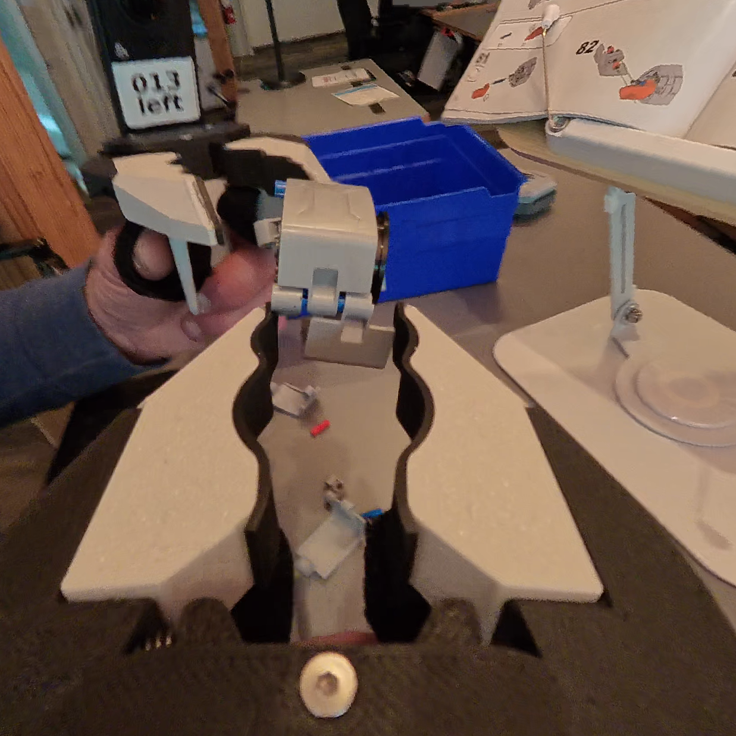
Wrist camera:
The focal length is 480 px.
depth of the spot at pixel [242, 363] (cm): 10.3
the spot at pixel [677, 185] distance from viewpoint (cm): 23.2
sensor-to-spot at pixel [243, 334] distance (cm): 11.2
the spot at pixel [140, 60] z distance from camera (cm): 22.0
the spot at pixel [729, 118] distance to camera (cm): 21.7
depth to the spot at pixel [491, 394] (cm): 9.9
